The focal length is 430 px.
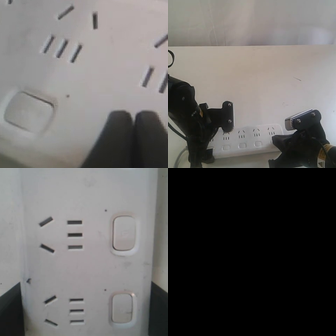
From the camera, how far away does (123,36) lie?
13.7 centimetres

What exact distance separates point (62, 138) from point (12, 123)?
0.060 ft

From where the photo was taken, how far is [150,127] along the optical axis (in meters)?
0.109

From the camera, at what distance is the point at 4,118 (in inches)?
5.52

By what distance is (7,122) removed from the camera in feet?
0.456

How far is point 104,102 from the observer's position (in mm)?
129

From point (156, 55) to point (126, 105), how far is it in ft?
0.060

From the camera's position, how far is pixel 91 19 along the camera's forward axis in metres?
0.145

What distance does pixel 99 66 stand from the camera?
135 millimetres

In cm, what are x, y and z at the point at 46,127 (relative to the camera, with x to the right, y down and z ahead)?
(-1.1, 1.3, 13.3)

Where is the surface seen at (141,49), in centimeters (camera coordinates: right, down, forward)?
(1.8, -1.1, 13.2)

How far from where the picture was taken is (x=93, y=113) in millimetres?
129

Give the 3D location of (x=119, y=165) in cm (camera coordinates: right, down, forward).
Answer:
(0.7, 1.7, 9.1)

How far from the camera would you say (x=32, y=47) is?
149 mm
